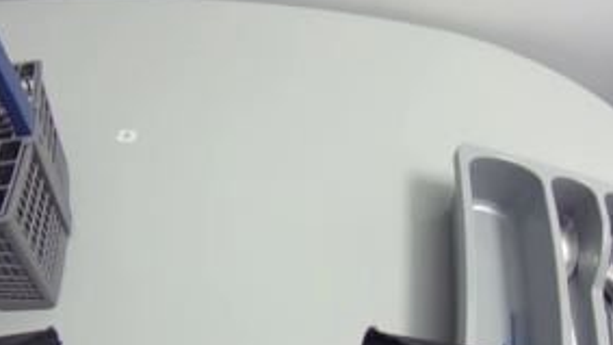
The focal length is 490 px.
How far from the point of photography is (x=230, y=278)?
0.362 metres

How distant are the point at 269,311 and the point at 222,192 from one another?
0.381 ft

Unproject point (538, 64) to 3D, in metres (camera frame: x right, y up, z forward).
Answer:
(0.337, 0.158, 0.644)

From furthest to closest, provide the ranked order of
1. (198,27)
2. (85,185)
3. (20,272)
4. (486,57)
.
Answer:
(486,57) → (198,27) → (85,185) → (20,272)

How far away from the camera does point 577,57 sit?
0.688 meters

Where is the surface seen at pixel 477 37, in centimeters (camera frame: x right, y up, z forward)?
(25.6, 19.7, 67.8)

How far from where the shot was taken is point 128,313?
0.329 meters

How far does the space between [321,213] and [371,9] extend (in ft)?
1.186

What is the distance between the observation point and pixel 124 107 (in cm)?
46.6

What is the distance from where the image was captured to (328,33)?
1.951 feet

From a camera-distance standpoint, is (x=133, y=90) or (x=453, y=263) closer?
(x=453, y=263)

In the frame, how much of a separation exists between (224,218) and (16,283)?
0.173m

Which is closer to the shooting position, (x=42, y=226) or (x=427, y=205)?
(x=42, y=226)

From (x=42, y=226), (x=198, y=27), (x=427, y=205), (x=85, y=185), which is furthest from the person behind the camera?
(x=198, y=27)

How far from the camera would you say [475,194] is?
17.15 inches

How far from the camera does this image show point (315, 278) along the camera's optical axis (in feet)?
1.222

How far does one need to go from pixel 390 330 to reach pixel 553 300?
13.2 cm

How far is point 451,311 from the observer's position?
1.220ft

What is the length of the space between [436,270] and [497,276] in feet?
0.190

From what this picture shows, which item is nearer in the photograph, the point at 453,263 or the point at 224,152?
the point at 453,263

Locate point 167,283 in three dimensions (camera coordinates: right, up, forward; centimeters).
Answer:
(-10.2, -8.2, 35.0)

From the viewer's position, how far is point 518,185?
0.419 meters

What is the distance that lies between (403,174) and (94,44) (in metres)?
0.379
